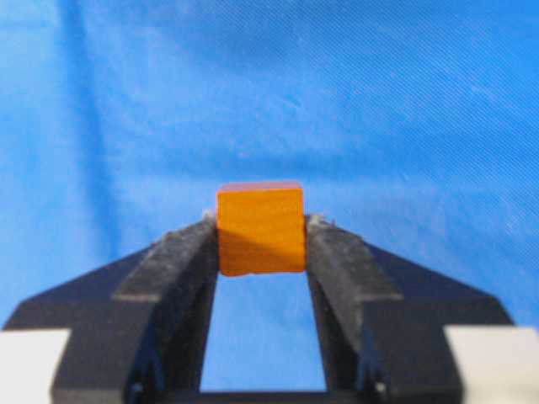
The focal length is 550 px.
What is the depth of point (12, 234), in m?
0.271
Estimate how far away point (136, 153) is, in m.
0.263
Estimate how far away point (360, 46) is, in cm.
25.3
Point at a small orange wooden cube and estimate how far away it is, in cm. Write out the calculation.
Position in the image: (261, 227)
Edges: (218, 230), (303, 225)
Apparent size = sqrt((303 - 218)^2 + (230 - 225)^2) = 85 px
Actual size: about 2.4 cm
Distance from the camera = focal length * actual size / apparent size = 550 * 2.4 / 85 = 15.5 cm
